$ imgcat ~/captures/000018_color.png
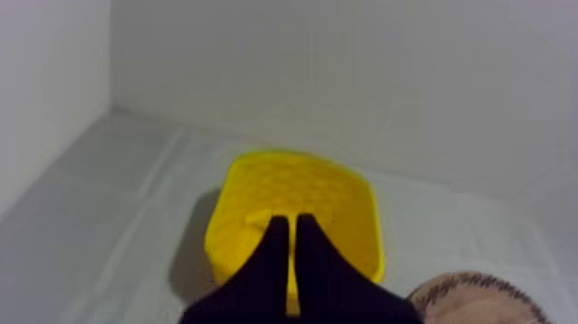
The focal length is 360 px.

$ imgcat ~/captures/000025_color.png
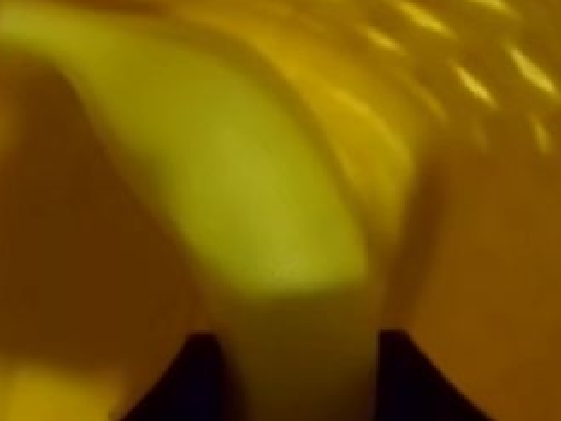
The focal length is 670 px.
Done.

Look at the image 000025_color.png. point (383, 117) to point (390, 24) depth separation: 4 cm
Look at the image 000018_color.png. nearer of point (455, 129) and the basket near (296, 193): the basket near (296, 193)
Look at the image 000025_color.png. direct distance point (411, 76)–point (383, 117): 2 cm
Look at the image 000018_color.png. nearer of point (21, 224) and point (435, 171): point (21, 224)
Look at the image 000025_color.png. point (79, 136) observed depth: 18 cm
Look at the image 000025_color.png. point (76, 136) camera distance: 18 cm
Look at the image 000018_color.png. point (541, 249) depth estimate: 60 cm
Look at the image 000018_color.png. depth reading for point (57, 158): 55 cm
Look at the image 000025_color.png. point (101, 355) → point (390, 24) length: 12 cm
